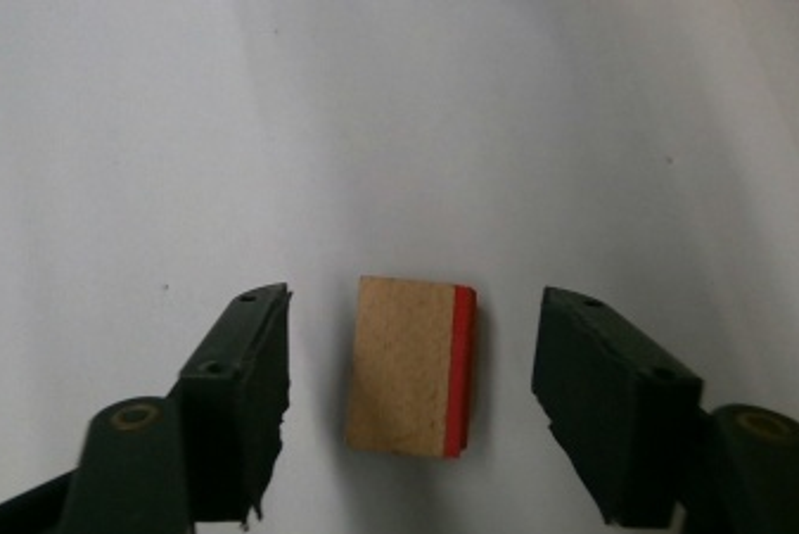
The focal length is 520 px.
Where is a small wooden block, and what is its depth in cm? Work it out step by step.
Pixel: (413, 347)
Edges: (405, 451), (419, 283)
Apparent size = √((419 - 405)² + (451 - 283)²) = 169 px
Real size ≈ 3.4 cm
Distance = focal length · real size / apparent size = 520 · 3.4 / 169 = 10.5 cm
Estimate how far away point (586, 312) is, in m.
0.08
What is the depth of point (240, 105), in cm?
13.4
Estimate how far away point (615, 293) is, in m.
0.12
